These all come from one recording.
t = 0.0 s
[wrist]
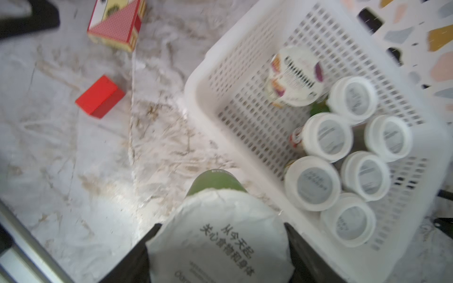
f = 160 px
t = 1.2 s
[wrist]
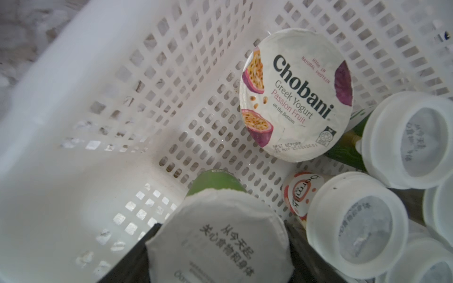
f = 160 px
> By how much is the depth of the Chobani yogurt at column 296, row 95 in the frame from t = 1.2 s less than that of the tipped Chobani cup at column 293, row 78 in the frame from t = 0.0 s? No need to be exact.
5 inches
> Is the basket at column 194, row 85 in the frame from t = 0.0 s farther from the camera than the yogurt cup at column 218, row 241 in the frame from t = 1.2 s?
yes
